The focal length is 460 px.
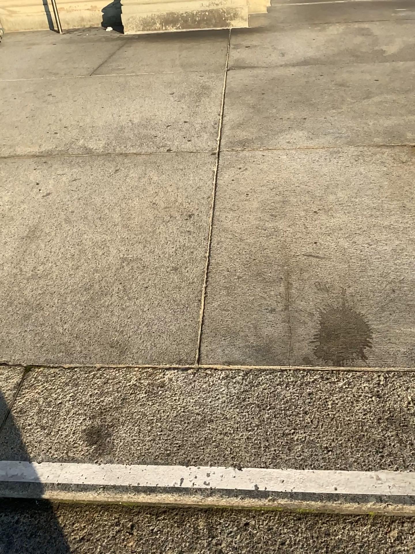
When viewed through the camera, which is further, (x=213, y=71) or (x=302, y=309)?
(x=213, y=71)

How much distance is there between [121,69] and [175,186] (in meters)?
2.15

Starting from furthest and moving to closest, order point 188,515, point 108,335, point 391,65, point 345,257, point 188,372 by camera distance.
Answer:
1. point 391,65
2. point 345,257
3. point 108,335
4. point 188,372
5. point 188,515

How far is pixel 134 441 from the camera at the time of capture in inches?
42.7

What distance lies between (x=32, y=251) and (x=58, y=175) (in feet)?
2.05

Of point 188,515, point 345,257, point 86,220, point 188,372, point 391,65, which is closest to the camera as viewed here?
point 188,515

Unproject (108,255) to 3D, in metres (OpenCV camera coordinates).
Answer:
(-0.36, -0.06, 1.68)

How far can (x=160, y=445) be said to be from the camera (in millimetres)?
1072

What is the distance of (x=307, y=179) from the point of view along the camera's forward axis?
2.04 meters

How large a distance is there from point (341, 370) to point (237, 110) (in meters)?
2.00

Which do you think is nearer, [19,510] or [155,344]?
[19,510]

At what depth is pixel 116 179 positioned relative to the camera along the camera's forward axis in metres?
2.14

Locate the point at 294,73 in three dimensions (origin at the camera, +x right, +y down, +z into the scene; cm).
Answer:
(63, -142, 329)

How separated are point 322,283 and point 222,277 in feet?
1.07

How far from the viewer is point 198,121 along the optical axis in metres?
2.67

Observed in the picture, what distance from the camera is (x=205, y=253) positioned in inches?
65.2

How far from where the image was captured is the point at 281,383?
3.90ft

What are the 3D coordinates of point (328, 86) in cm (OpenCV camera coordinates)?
(80, -121, 301)

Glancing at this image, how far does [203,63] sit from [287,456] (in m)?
3.41

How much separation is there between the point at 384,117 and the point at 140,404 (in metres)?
2.17

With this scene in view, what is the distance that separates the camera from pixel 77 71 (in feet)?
12.3

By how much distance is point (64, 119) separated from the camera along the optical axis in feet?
9.29

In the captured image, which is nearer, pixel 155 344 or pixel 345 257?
pixel 155 344
